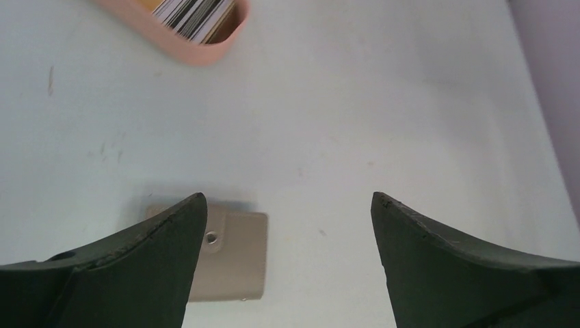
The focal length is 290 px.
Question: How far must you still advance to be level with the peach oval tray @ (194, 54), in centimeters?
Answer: That'd be 17.8 cm.

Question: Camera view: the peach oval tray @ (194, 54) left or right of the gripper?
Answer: I'd say left.

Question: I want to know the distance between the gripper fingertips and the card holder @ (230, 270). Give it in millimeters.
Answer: Roughly 132 mm.

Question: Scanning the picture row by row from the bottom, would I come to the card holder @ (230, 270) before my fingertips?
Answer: Yes.

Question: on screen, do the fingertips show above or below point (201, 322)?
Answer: The fingertips appear above point (201, 322) in the picture.

